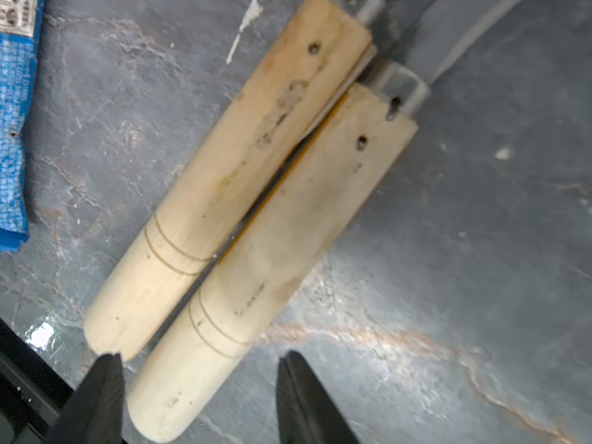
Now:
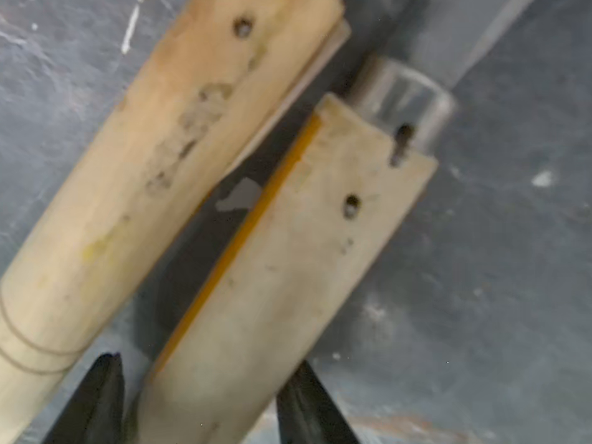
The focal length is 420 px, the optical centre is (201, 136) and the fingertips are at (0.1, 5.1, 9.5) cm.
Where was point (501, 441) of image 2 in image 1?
[485, 355]
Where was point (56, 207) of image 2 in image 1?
[199, 156]
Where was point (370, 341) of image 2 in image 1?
[386, 271]
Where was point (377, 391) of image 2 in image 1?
[393, 312]
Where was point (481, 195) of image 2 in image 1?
[461, 164]
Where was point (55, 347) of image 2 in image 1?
[193, 253]
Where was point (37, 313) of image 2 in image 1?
[184, 228]
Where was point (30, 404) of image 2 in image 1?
[171, 297]
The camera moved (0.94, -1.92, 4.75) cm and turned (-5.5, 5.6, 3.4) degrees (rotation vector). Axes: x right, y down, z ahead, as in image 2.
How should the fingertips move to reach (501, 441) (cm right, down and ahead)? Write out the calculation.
In image 1: (485, 355)
Lens distortion: small
With the camera's turn undone = (485, 355) rotated by (5.5, -5.6, -3.4) degrees = (429, 281)
Parallax in y = 281 - 441 = -160 px
Pixels from centre = 281 - 136 = 145 px
Depth = (focal length × move down - pixels from centre × move ahead) / parallax = (420 × (-1.92) - 145 × 4.75) / (-160) = (-806.4 - 688.75) / (-160) = -1495.15 / (-160) = 9.3 cm
Right of the camera ≈ 6.6 cm
Down from the camera ≈ 6.3 cm
Offset = (right, down, depth) - fingertips = (6.6, 6.3, 9.3) - (0.1, 5.1, 9.5) = (6.5, 1.2, -0.2) cm
Would the fingertips close on that exact spot? no
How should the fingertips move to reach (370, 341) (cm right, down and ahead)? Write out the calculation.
In image 1: (386, 271)
Lens distortion: small
With the camera's turn undone = (386, 271) rotated by (5.5, -5.6, -3.4) degrees = (341, 214)
Parallax in y = 214 - 341 = -127 px
Pixels from centre = 214 - 136 = 78 px
Depth = (focal length × move down - pixels from centre × move ahead) / parallax = (420 × (-1.92) - 78 × 4.75) / (-127) = (-806.4 - 370.5) / (-127) = -1176.9 / (-127) = 9.3 cm
Right of the camera ≈ 3.8 cm
Down from the camera ≈ 4.2 cm
Offset = (right, down, depth) - fingertips = (3.8, 4.2, 9.3) - (0.1, 5.1, 9.5) = (3.7, -0.9, -0.2) cm
Would the fingertips close on that exact spot? maybe
